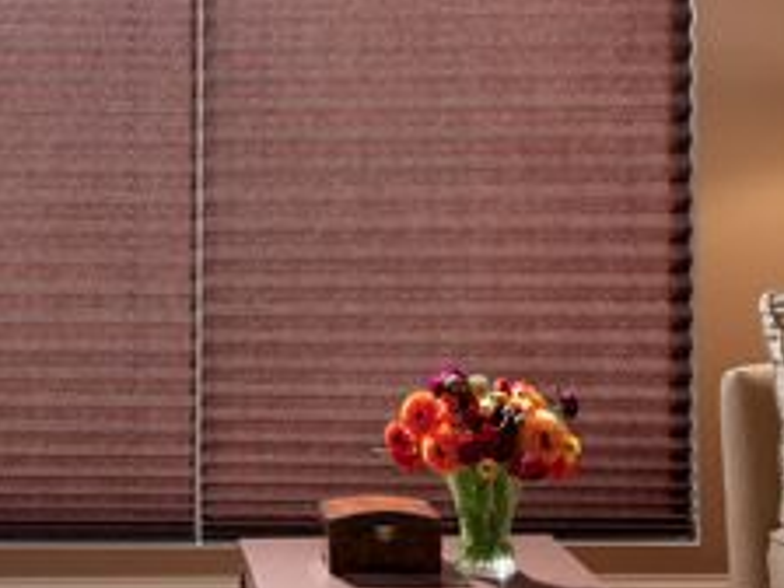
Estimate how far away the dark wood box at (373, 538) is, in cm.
332.4
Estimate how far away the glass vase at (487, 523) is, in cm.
334.2
